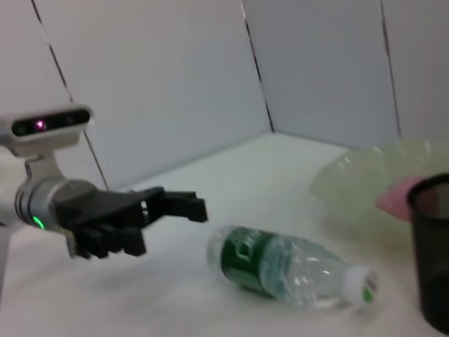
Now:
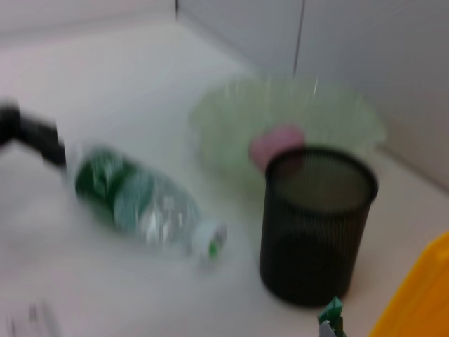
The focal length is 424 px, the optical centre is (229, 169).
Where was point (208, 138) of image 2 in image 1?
[332, 204]
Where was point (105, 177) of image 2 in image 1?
[247, 248]
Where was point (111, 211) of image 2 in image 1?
[256, 276]
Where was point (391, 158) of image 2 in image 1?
out of view
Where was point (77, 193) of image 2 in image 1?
[222, 270]
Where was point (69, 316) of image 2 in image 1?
out of view
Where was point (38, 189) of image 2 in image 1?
[185, 276]
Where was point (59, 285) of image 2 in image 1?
out of view
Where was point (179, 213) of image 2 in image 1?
[324, 266]
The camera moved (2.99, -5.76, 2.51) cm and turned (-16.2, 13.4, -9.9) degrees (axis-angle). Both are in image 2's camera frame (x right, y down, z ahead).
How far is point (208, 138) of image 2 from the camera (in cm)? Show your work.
In image 1: (332, 204)
Lens distortion: small
Corrected for the turn = (332, 204) rotated by (16.2, -13.4, 9.9) degrees = (234, 92)
Parallax in y = 92 - 138 = -46 px
Pixels from centre = 92 - 169 = -77 px
Depth = (focal length · move down - pixels from centre · move ahead) / parallax = (424 · (-5.76) - (-77) · 2.51) / (-46) = (-2442.24 - (-193.27)) / (-46) = -2248.97 / (-46) = 48.9 cm
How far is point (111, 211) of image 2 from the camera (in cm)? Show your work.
In image 1: (256, 276)
Lens distortion: small
Corrected for the turn = (256, 276) rotated by (16.2, -13.4, 9.9) degrees = (148, 149)
Parallax in y = 149 - 211 = -62 px
Pixels from centre = 149 - 169 = -20 px
Depth = (focal length · move down - pixels from centre · move ahead) / parallax = (424 · (-5.76) - (-20) · 2.51) / (-62) = (-2442.24 - (-50.2)) / (-62) = -2392.04 / (-62) = 38.6 cm
